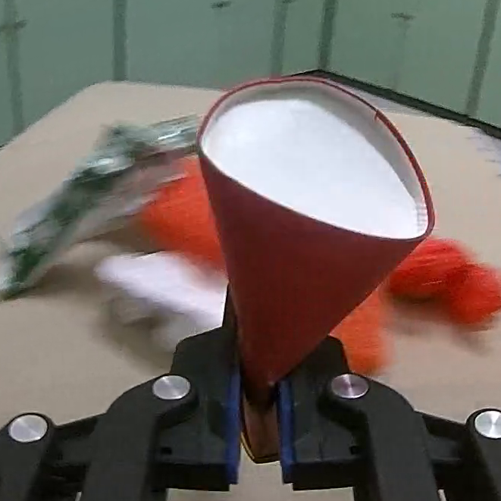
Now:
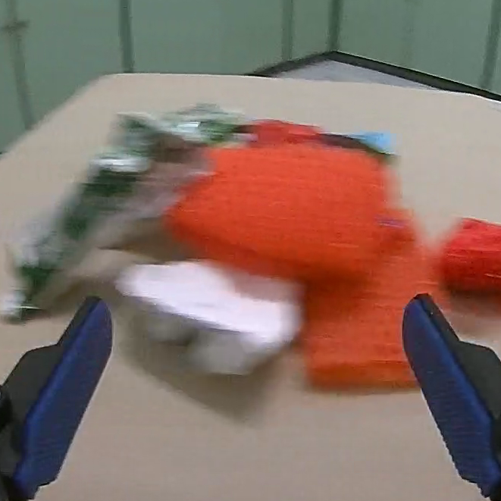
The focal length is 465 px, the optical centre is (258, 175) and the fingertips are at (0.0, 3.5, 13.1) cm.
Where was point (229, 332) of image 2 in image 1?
[190, 317]
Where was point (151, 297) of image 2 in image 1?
[125, 283]
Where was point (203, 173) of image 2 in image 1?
[179, 178]
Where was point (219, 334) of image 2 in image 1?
[180, 319]
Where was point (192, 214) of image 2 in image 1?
[166, 212]
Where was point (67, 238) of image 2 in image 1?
[54, 229]
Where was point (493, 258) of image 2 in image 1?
[431, 267]
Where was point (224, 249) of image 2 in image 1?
[192, 245]
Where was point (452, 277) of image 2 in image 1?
[394, 281]
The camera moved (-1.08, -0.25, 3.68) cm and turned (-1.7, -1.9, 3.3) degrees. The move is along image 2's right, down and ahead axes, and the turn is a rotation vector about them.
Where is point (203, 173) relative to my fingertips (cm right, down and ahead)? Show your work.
Match in image 1: (179, 178)
Lens distortion: too large to triangulate
Estimated depth: about 24.2 cm
Right of the camera = (x - centre x) * depth / focal length = (203 - 258) * 24.2 / 465 = -2.9 cm
Down from the camera = (y - centre y) * depth / focal length = (173 - 175) * 24.2 / 465 = -0.1 cm
Offset = (right, down, depth) - fingertips = (-2.9, -0.1, 24.2) - (0.0, 3.5, 13.1) = (-2.9, -3.6, 11.1) cm
Between the fingers? no
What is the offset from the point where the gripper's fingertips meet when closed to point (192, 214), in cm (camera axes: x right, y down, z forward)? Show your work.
Match in image 1: (166, 212)
Lens distortion: too large to triangulate
Estimated depth: about 22.9 cm
Right of the camera = (x - centre x) * depth / focal length = (192 - 258) * 22.9 / 465 = -3.3 cm
Down from the camera = (y - centre y) * depth / focal length = (214 - 175) * 22.9 / 465 = 1.9 cm
Offset = (right, down, depth) - fingertips = (-3.3, 1.9, 22.9) - (0.0, 3.5, 13.1) = (-3.3, -1.6, 9.8) cm
Between the fingers? no
